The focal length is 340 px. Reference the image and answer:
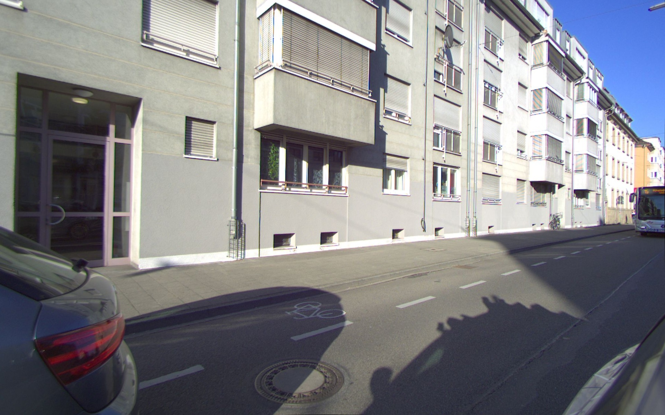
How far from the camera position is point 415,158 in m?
13.0

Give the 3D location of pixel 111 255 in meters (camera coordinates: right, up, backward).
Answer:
(-4.53, -1.05, -7.20)

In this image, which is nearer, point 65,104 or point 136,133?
point 136,133

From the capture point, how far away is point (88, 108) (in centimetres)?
813

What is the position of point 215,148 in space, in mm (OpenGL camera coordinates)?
(-2591, 1214, -7943)

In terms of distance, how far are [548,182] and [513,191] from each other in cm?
617

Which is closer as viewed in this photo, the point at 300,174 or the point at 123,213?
the point at 123,213

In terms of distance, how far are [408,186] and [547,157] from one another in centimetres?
1262

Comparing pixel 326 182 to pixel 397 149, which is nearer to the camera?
pixel 326 182

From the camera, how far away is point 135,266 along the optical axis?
6.96 metres

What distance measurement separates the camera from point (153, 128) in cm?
704

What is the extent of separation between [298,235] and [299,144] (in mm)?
2532

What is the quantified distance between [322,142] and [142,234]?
5.38 meters

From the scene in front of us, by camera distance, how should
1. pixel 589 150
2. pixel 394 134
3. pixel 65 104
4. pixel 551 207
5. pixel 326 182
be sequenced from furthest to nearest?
pixel 589 150, pixel 551 207, pixel 394 134, pixel 326 182, pixel 65 104

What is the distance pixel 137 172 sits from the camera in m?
7.19

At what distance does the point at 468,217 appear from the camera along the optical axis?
15.7 metres

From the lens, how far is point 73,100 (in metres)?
7.41

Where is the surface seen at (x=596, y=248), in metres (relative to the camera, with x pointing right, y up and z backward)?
(9.75, -1.59, -12.50)

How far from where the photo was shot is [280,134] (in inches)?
360

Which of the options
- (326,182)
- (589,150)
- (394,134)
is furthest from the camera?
(589,150)

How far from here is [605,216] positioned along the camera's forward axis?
34001 millimetres

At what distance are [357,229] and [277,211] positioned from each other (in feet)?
9.98

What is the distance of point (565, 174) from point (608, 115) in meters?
18.3
